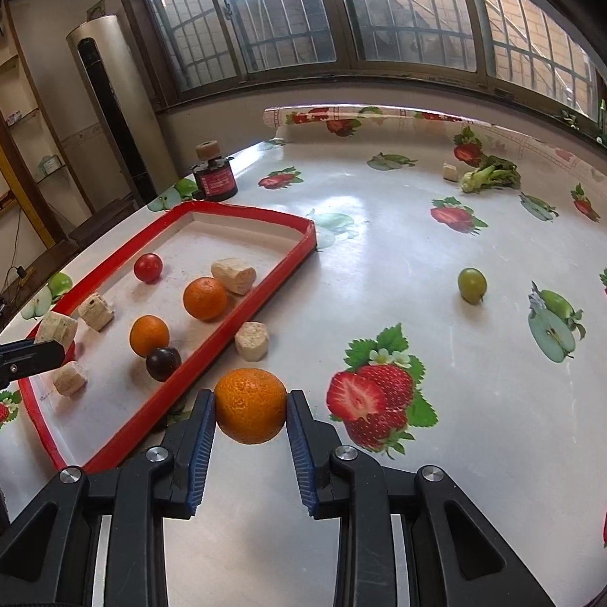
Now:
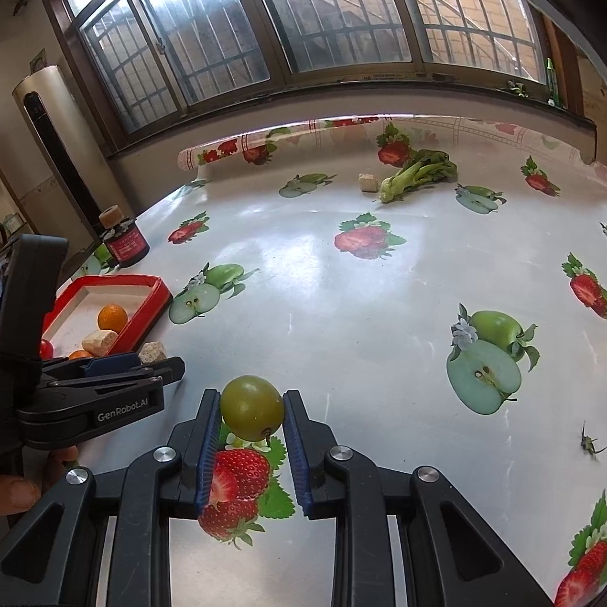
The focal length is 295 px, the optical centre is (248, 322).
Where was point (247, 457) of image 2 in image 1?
[391, 372]
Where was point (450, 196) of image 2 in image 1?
[516, 200]
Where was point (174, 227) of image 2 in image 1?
[261, 175]
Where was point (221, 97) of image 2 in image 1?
[283, 70]
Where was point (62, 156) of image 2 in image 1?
[111, 103]
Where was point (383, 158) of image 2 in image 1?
[458, 155]
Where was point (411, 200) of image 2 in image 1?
[485, 195]
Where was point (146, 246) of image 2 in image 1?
[235, 187]
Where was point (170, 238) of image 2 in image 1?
[261, 184]
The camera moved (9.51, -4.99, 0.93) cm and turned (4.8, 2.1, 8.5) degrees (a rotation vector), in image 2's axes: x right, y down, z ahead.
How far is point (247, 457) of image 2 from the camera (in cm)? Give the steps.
In image 1: (391, 372)
Lens distortion: too large to triangulate
Depth by eye ≈ 17.0 cm
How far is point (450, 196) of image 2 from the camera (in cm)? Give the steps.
In image 1: (516, 200)
Lens distortion: too large to triangulate
Depth by eye ≈ 28.9 cm
